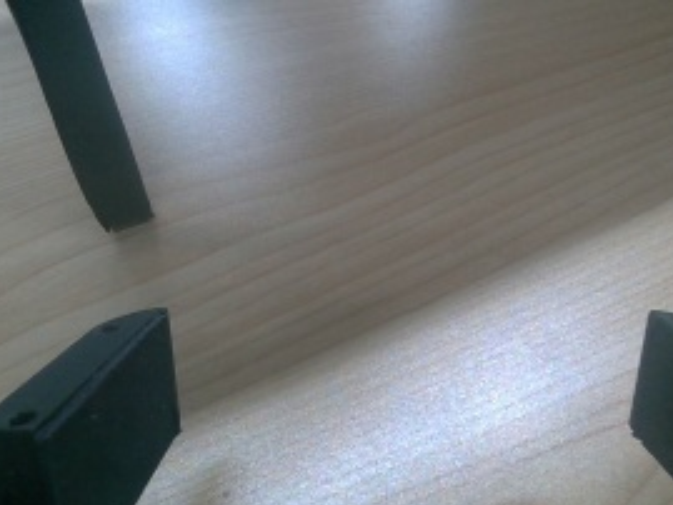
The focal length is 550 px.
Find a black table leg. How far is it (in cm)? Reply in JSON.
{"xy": [46, 41], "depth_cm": 11.2}
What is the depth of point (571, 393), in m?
0.130
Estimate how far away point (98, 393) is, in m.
0.070
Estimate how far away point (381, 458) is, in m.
0.119
